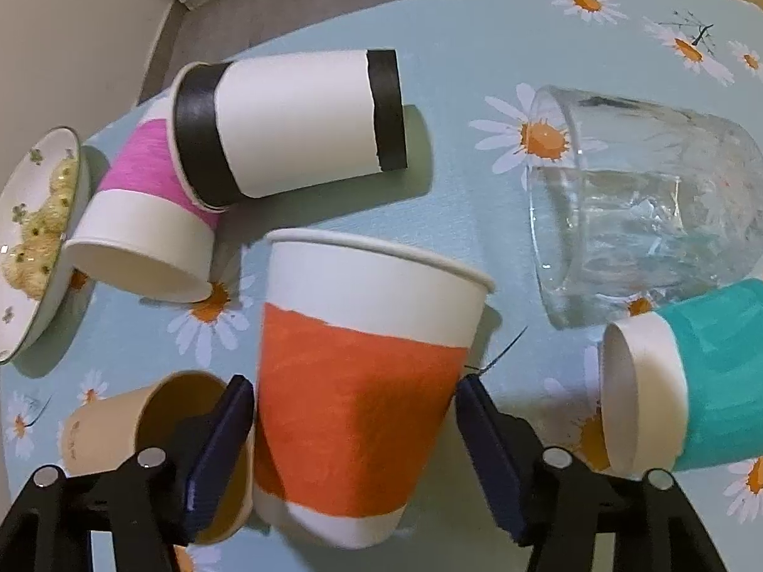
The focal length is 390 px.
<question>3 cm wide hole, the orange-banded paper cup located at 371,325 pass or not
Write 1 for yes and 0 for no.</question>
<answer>0</answer>
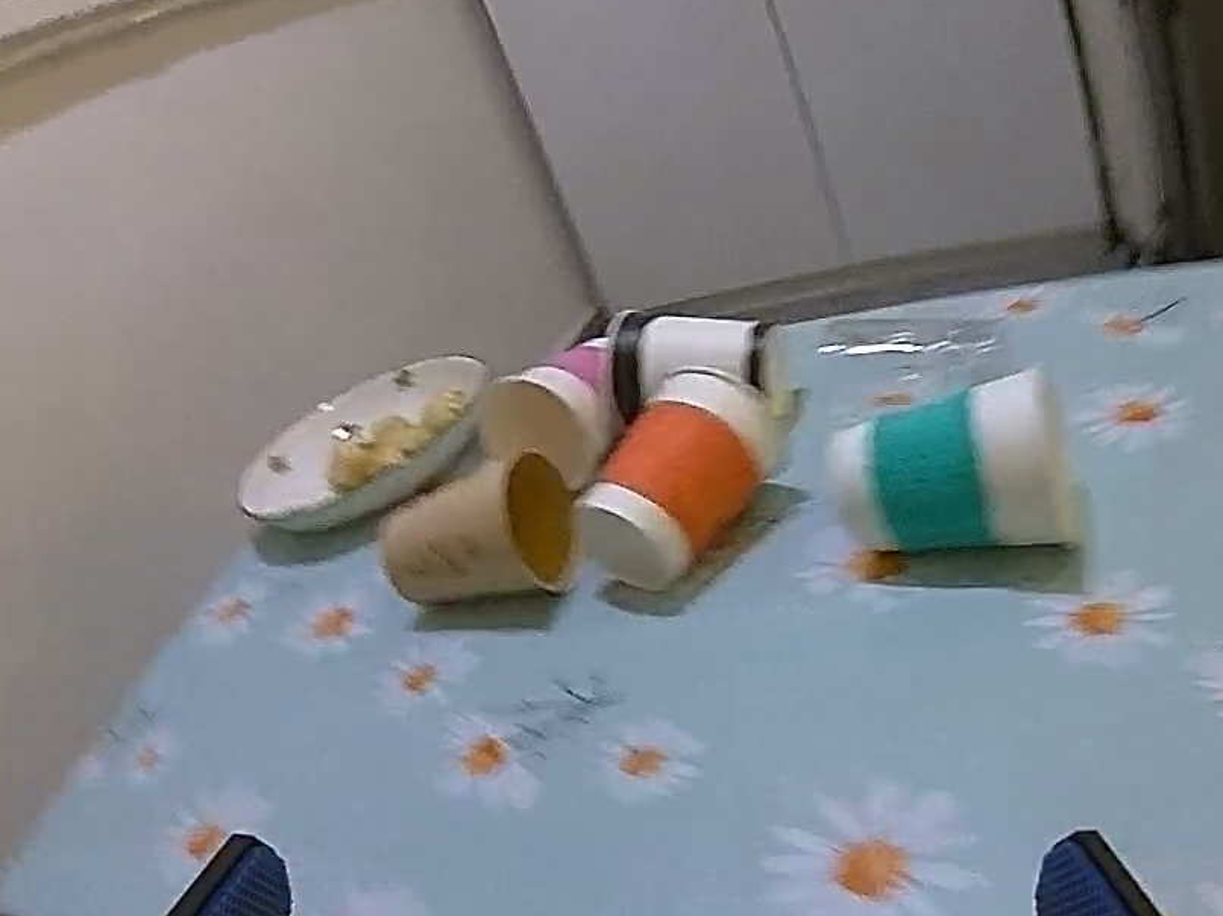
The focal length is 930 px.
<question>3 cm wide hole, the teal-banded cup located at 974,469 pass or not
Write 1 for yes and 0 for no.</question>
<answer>0</answer>
